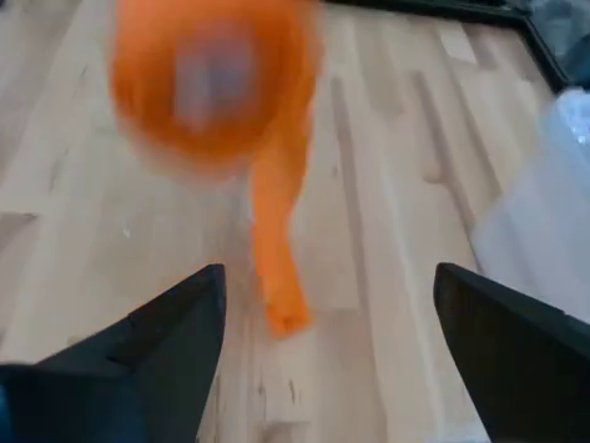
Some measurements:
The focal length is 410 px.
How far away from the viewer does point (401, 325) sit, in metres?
0.327 metres
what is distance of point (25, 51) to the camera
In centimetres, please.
42.9 centimetres
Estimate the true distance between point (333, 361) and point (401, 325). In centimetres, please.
6.5 centimetres
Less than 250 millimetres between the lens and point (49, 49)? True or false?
False
